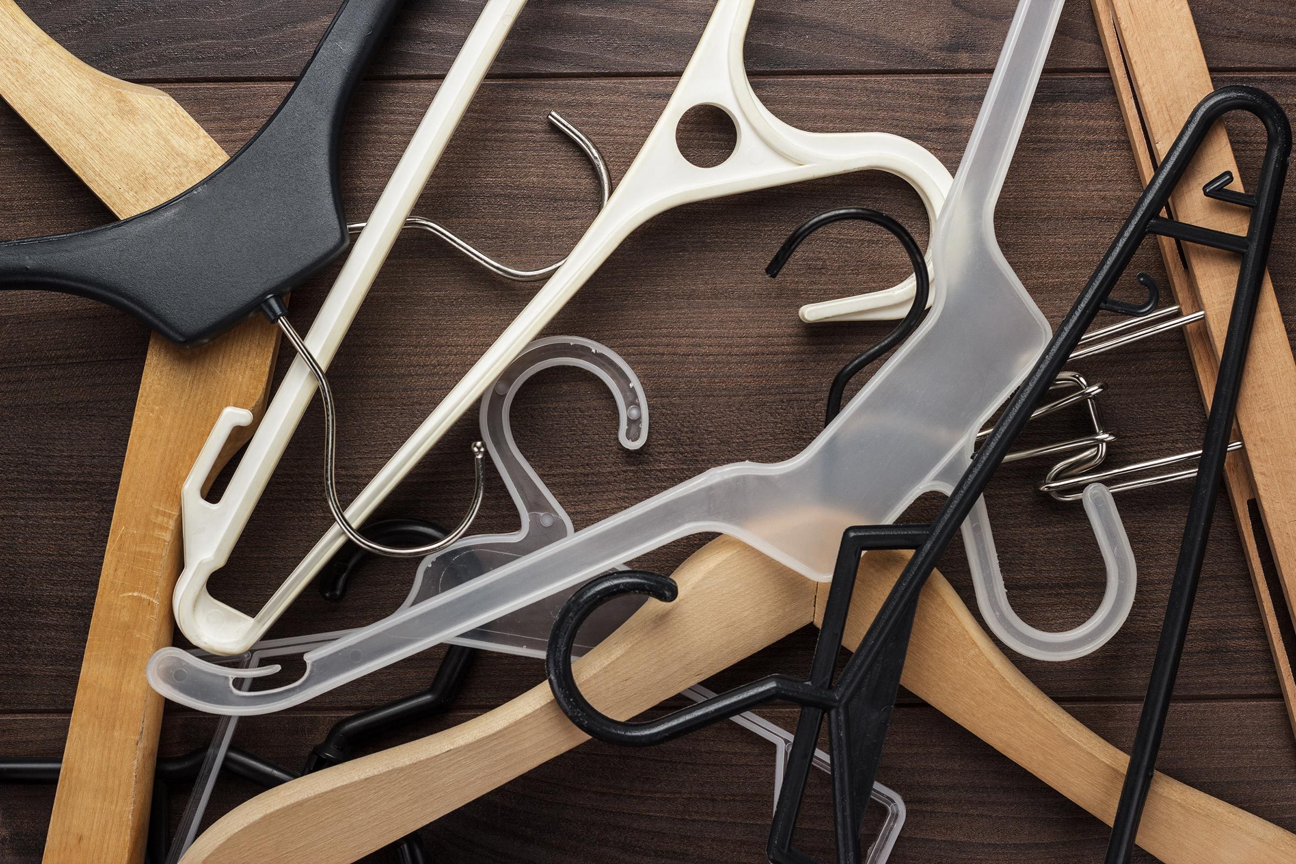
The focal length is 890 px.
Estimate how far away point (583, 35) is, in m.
0.292
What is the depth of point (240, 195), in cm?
25.3
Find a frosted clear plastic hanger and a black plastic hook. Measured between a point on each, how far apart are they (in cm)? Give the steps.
Frosted clear plastic hanger: pixel (534, 501), depth ≈ 27.3 cm
Black plastic hook: pixel (905, 322), depth ≈ 25.4 cm
Difference across the image ≈ 12.1 cm
Depth difference = 27.3 − 25.4 = 1.9 cm
Total distance = √(difference across the image² + depth difference²) = √(12.1² + 1.9²) = 12.2 cm
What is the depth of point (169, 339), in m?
0.255
